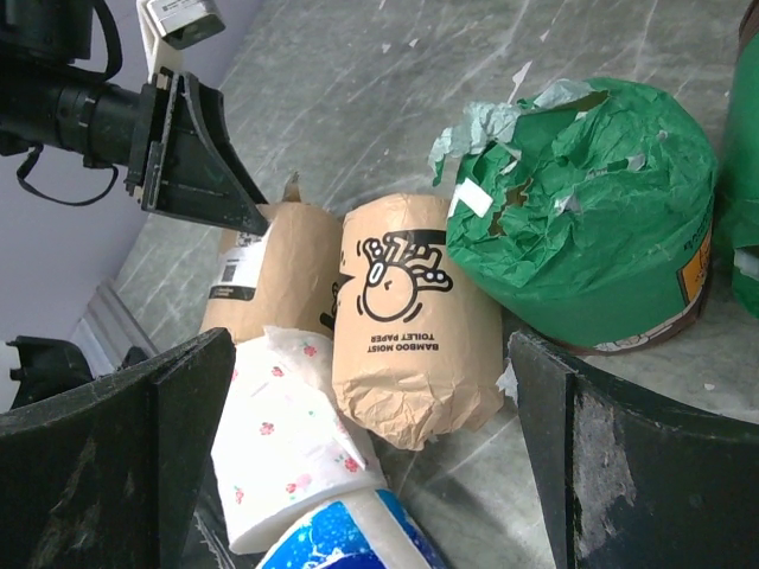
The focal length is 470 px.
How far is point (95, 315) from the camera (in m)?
0.700
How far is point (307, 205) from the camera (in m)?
0.381
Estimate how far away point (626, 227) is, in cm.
16.8
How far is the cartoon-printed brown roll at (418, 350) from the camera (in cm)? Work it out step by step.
Real size ≈ 14.6 cm
Opposite edges: (418, 196), (418, 449)
Apparent size = 449 - 196 = 253 px
Distance = focal length · real size / apparent size = 470 · 14.6 / 253 = 27.1 cm
